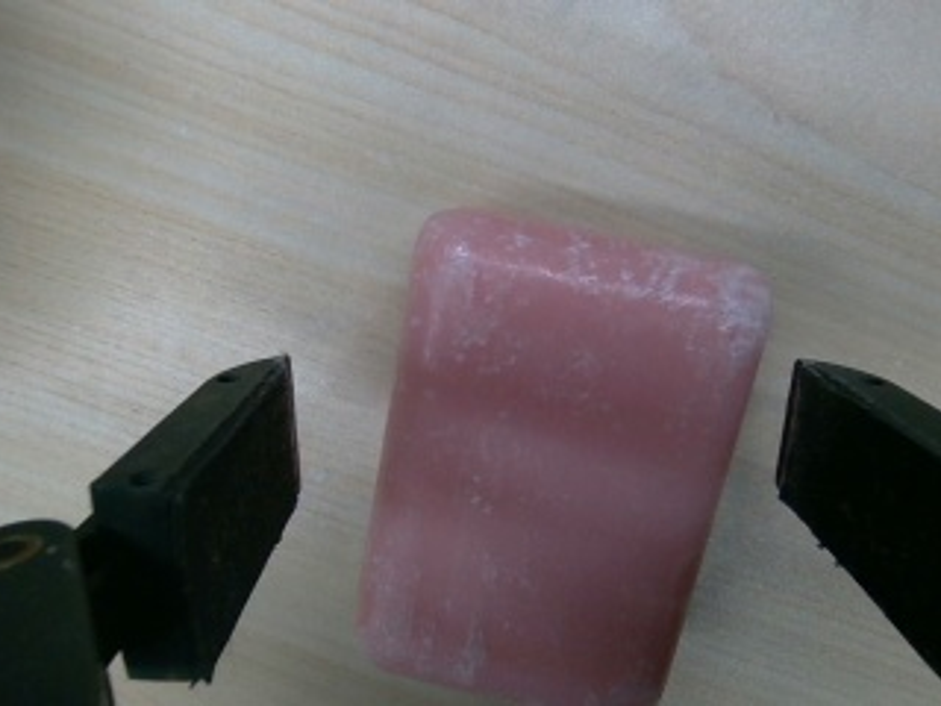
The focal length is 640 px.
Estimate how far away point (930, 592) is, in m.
0.07
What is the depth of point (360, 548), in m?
0.13
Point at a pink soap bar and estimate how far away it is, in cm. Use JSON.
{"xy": [583, 336], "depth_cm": 9.0}
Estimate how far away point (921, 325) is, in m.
0.11
